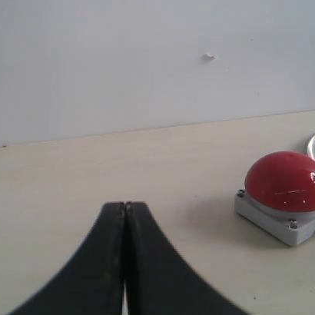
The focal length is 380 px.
[request] Whether the button at [287, 184] is to the gripper's right.
[reply] yes
[request] If we only count the gripper's forward direction, how far is the button at [287, 184] from the fingertips? Tell me briefly.
[reply] Something like 10.0 inches.
